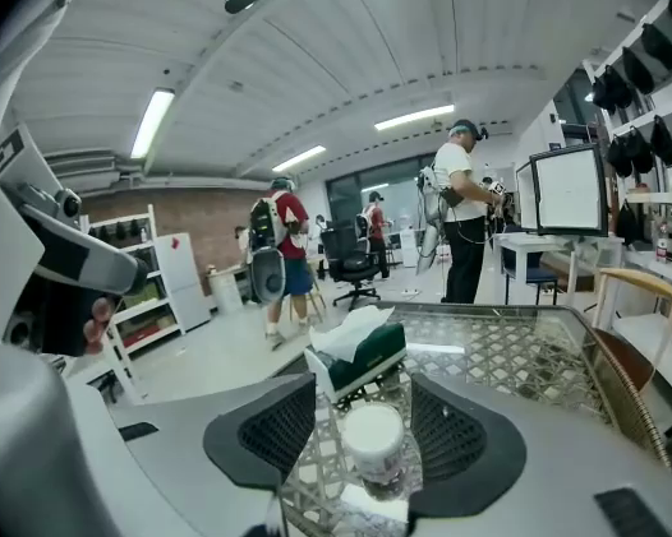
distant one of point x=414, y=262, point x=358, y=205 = point x=358, y=205
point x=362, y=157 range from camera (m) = 4.30
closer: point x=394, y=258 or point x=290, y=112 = point x=290, y=112
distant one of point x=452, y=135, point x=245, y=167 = point x=245, y=167
